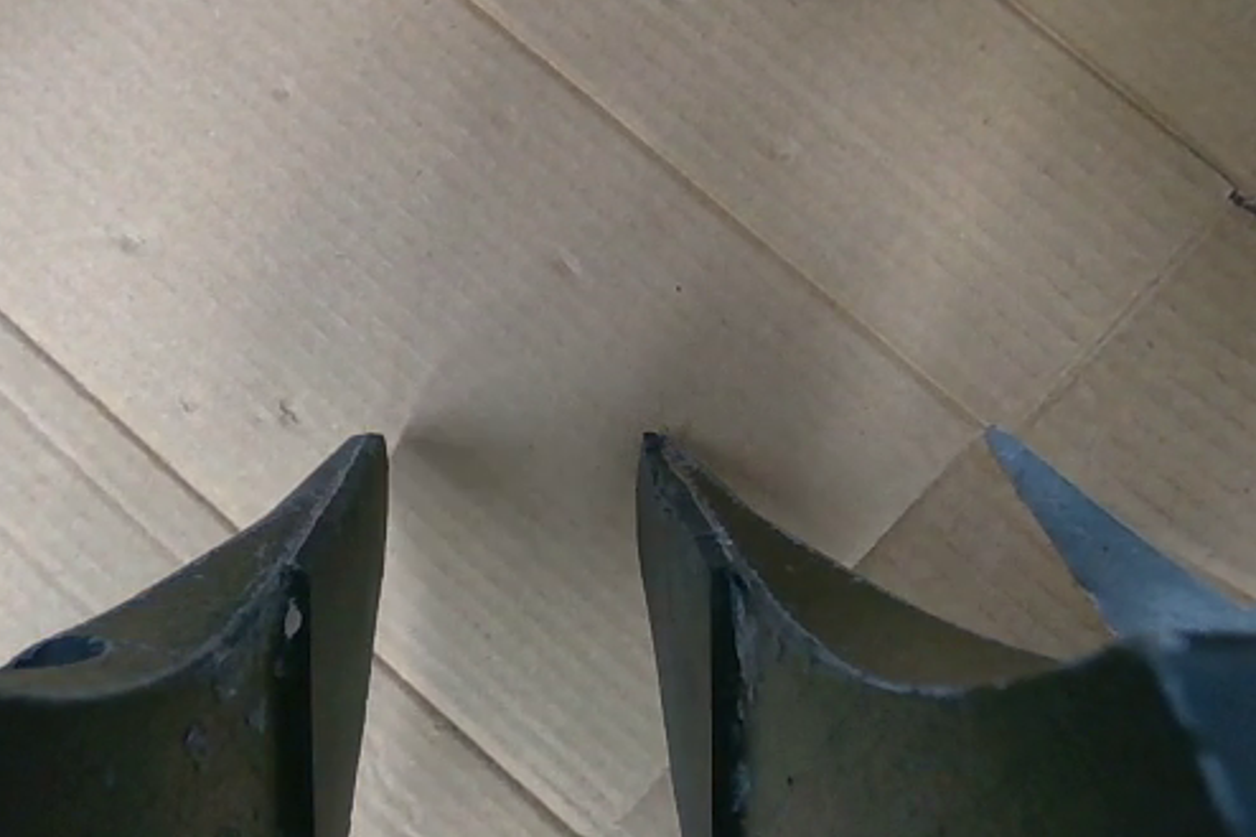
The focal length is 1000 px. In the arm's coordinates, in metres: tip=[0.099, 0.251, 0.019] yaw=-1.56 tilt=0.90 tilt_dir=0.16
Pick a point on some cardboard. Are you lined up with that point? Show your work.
Cardboard: pixel (469, 95)
Where the gripper would land if lowered straight down: (518, 460)
Gap right in the image ≈ -0.007 m
Gap up in the image ≈ 0.057 m
Image right, in the arm's axes = (cos(yaw), sin(yaw)) = (cos(-1.56), sin(-1.56)) = (0.011, -1.000)
Image up, in the arm's axes = (-sin(yaw), cos(yaw)) = (1.000, 0.011)
Move = gap right · image right + gap up · image up = -0.007 · (0.011, -1.000) + 0.057 · (1.000, 0.011) = (0.057, 0.008) m
New position = tip + move = (0.099, 0.251) + (0.057, 0.008) = (0.156, 0.259) m
Length of the move = √(0.057² + 0.008²) = 0.058 m
Lined up (within 0.02 m)? 0.058 ≥ 0.02, so no
